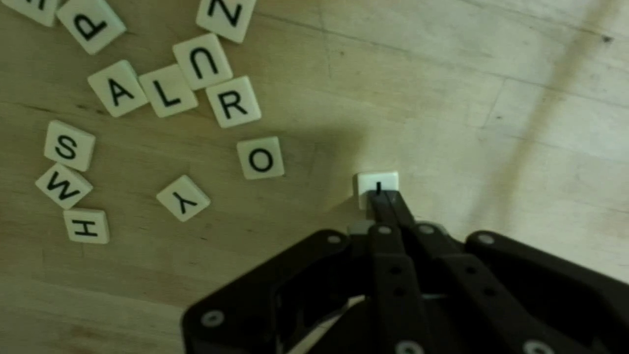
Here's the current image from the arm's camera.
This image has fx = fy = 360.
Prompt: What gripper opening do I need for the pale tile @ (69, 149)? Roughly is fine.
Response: Maybe 2 cm.

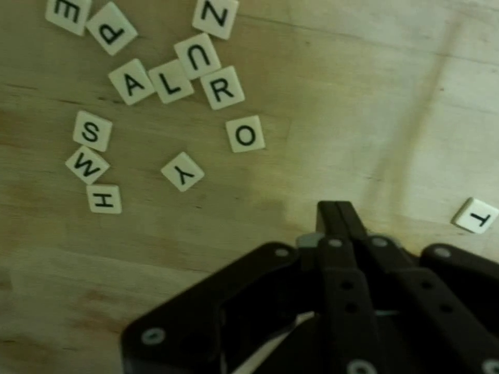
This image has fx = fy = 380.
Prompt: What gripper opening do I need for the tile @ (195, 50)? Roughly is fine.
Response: Maybe 2 cm.

